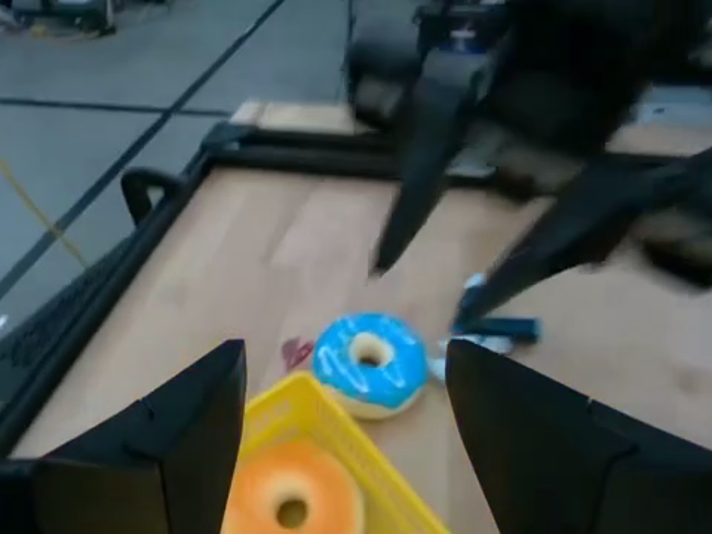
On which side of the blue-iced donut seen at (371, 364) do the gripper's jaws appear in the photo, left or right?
left
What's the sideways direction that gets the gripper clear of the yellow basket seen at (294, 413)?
right
